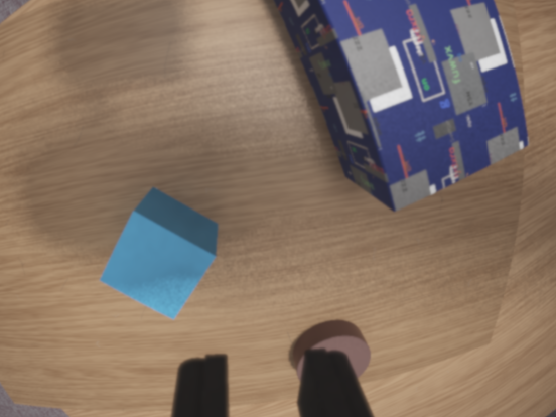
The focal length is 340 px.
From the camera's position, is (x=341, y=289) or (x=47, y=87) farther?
(x=341, y=289)

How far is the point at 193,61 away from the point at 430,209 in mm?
188

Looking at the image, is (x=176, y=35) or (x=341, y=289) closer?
(x=176, y=35)

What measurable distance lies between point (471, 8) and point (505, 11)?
127 mm

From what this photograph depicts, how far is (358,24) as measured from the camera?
121 mm

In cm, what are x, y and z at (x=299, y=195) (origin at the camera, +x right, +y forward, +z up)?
(1.4, 21.6, 0.8)

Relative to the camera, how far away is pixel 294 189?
21.4 cm

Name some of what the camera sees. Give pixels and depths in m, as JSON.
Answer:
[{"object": "box", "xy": [406, 76], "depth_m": 0.130}, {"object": "cylinder", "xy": [334, 339], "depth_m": 0.231}, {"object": "block", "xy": [162, 253], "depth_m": 0.165}]

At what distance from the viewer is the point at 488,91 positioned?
137mm

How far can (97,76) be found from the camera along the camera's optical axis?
0.570 feet

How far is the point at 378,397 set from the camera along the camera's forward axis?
0.961ft

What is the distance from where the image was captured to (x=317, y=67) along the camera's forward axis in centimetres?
16.5

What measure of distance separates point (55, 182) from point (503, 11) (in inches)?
13.79

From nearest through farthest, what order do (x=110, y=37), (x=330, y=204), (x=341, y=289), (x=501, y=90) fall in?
(x=501, y=90) < (x=110, y=37) < (x=330, y=204) < (x=341, y=289)

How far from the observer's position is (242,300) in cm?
23.4

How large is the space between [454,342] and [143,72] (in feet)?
1.13

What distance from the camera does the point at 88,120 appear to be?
0.18 metres

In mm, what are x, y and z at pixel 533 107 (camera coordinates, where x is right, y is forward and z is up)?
(216, 222, 83)
